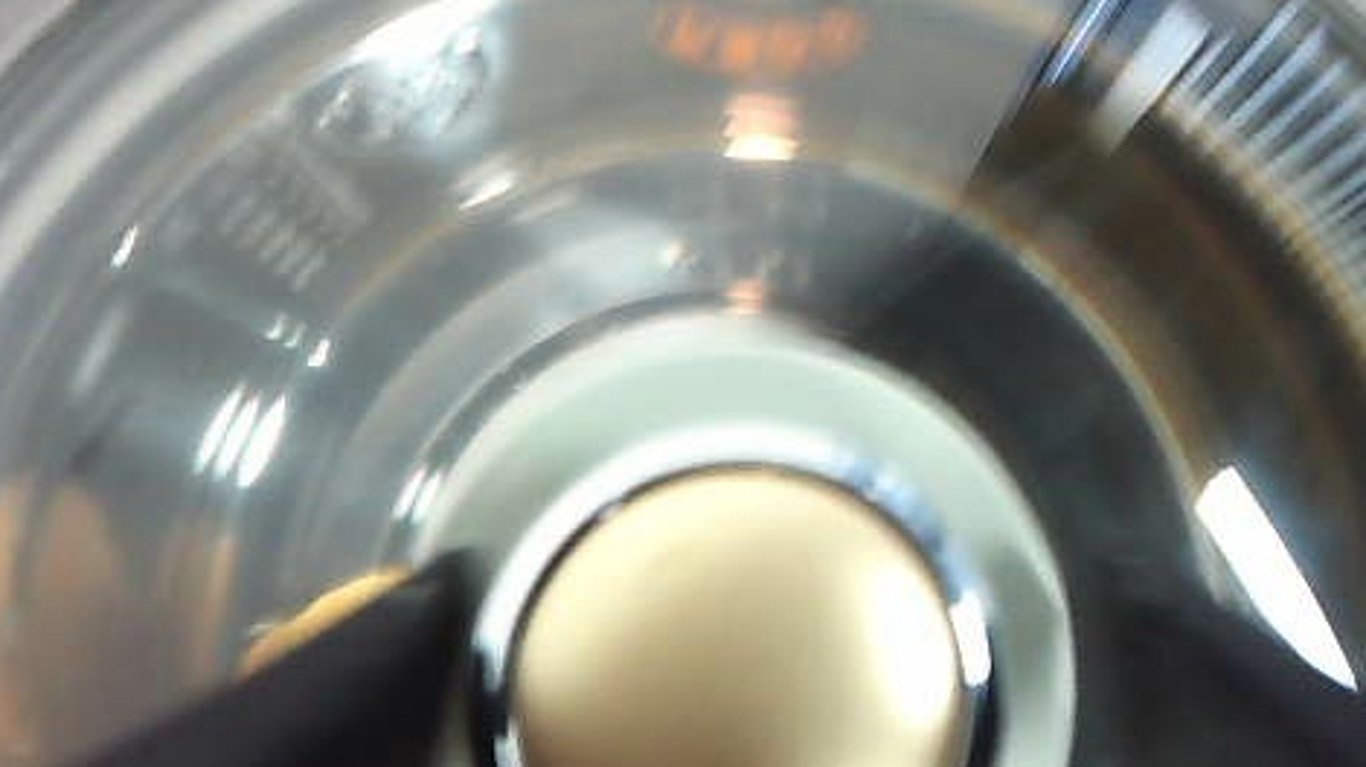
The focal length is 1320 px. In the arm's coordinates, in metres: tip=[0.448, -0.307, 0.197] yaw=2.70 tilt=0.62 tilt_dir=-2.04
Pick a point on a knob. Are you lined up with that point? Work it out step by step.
Knob: pixel (736, 710)
Spot straight below the gripper: (782, 588)
Error right in the picture ≈ -0.004 m
Error up in the picture ≈ -0.012 m
Picture right, in the arm's axes = (cos(yaw), sin(yaw)) = (cos(2.70), sin(2.70)) = (-0.904, 0.427)
Picture up, in the arm's axes = (-sin(yaw), cos(yaw)) = (-0.427, -0.904)
Move = error right · picture right + error up · picture up = -0.004 · (-0.904, 0.427) + (-0.012) · (-0.427, -0.904) = (0.009, 0.009) m
New position = tip + move = (0.448, -0.307) + (0.009, 0.009) = (0.457, -0.298) m
Length of the move = √(0.009² + 0.009²) = 0.013 m
Lined up (within 0.02 m)? 0.013 < 0.02, so yes
